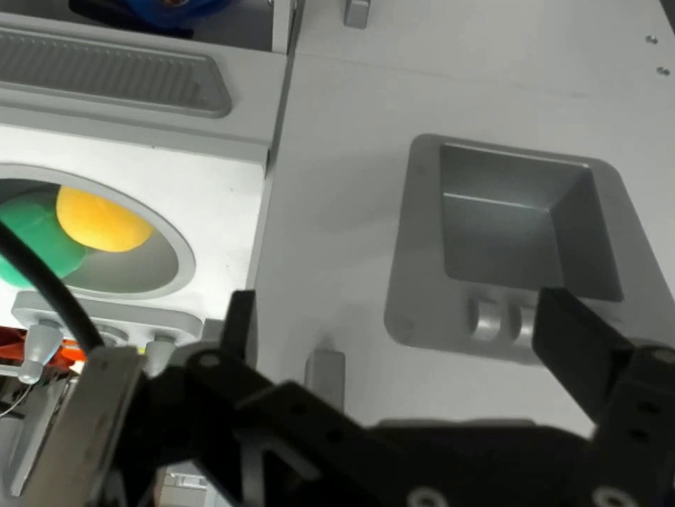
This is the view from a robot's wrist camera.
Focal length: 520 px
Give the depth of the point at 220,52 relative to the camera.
Approximately 29.5 cm

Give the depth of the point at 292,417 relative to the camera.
Approximately 8.8 cm

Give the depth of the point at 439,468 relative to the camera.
Approximately 7.7 cm

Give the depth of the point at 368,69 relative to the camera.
Approximately 30.9 cm

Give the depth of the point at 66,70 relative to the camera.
Approximately 25.9 cm

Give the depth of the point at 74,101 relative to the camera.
Approximately 25.1 cm

